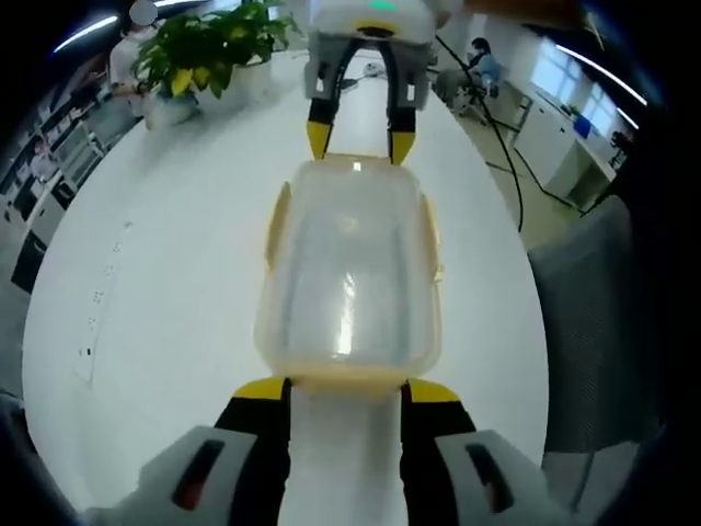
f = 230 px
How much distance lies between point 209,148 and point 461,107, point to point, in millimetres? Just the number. 3448
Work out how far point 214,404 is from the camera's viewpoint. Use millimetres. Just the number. 155
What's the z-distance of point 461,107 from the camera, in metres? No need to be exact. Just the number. 2.35
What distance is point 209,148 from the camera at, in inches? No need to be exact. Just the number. 13
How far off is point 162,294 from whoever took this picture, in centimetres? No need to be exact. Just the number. 20
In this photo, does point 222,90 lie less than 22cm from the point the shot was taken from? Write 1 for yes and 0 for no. 0
